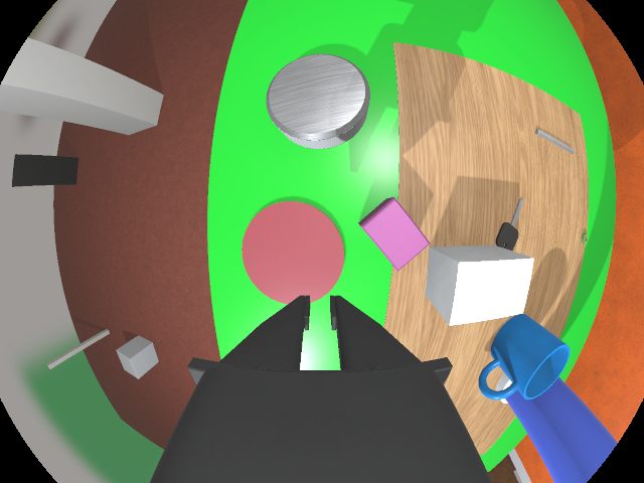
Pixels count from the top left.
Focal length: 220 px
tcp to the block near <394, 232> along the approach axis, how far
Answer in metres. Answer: Roughly 0.037 m
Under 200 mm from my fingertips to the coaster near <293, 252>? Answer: Yes
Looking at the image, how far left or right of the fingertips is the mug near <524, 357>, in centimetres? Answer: 20.2 cm right
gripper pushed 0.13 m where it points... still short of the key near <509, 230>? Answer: No
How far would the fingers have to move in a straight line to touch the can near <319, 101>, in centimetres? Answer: Roughly 14.3 cm
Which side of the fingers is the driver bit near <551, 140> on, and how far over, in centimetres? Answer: 27.4 cm right
